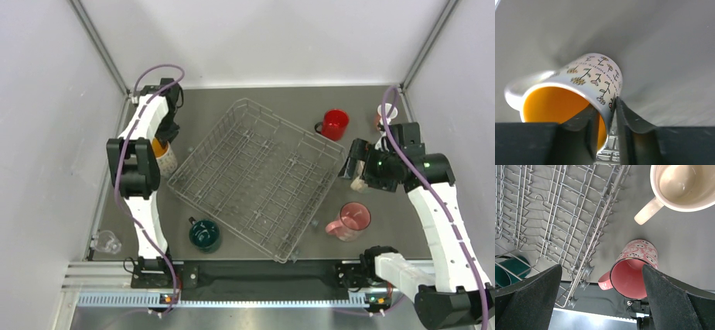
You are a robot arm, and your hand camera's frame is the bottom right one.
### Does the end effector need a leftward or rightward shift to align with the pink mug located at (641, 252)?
right

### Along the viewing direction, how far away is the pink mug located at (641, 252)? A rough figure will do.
25cm

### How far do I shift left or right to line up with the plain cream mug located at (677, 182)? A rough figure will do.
right: 15cm

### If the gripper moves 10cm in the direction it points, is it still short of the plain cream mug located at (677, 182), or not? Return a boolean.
true

